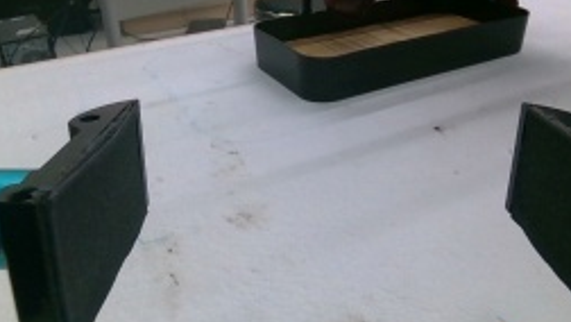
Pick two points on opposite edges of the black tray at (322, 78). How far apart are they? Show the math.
Real size ≈ 20.0 cm
Edge pixels: (260, 67), (526, 21)
Size in the image = sqrt((526 - 260)^2 + (67 - 21)^2) = 270 px
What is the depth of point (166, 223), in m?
0.213
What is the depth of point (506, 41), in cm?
36.7
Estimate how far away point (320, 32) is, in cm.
40.2
